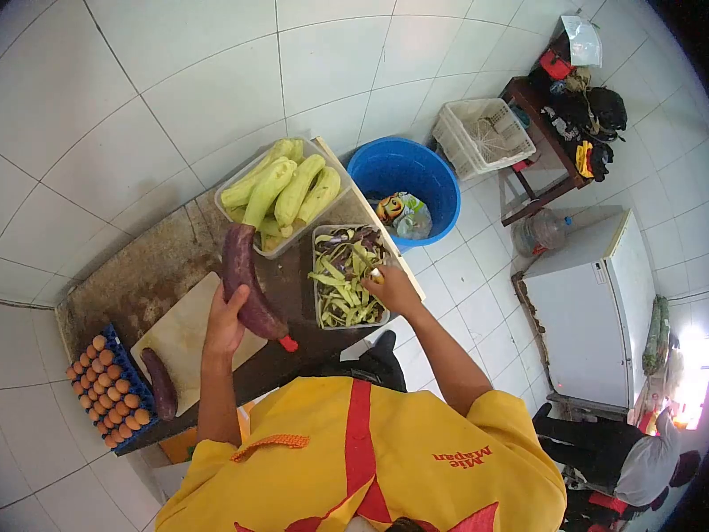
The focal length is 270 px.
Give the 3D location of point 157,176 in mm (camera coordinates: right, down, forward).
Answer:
(-481, -228, 517)

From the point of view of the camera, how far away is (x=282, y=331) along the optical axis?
43.1cm

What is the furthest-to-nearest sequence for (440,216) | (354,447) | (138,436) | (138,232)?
(440,216)
(138,232)
(138,436)
(354,447)

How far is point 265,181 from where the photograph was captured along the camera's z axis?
497mm

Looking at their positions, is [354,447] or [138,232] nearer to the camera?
[354,447]

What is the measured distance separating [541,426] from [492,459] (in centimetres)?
202.6

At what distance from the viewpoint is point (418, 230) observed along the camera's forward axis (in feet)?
3.904

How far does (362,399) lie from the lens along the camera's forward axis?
376 mm

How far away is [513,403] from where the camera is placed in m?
0.339

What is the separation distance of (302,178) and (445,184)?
789 mm

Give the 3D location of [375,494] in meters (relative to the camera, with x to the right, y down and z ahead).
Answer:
(0.024, 0.194, 0.171)

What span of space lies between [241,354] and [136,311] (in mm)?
321

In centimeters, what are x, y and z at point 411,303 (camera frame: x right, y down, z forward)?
(9.9, 6.4, 46.5)

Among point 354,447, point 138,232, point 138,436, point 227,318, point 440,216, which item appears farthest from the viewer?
point 440,216

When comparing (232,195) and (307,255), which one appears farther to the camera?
(307,255)

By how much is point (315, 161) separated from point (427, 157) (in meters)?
0.732

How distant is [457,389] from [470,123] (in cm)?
130.0

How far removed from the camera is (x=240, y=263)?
37.2 centimetres

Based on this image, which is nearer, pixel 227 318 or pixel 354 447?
pixel 354 447

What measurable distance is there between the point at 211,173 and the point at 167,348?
50.4 cm

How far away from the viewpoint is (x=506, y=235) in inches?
63.87

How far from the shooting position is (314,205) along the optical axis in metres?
0.560

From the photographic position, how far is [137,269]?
55.8 centimetres
